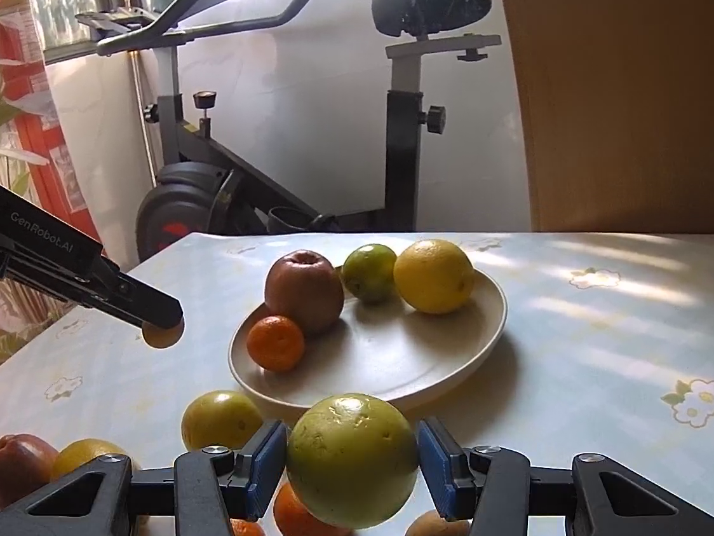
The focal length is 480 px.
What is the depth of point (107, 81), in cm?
118.2
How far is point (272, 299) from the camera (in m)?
0.348
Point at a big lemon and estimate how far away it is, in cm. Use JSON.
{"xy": [350, 450], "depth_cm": 12.1}
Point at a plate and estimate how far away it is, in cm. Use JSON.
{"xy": [393, 353], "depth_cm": 32.2}
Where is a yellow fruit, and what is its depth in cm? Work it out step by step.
Pixel: (436, 275)
Endpoints: (394, 276), (474, 276)
Apparent size = 474 - 394 = 80 px
Physical size ≈ 5.9 cm
Depth = focal length * physical size / apparent size = 480 * 5.9 / 80 = 35.4 cm
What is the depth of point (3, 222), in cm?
15.7
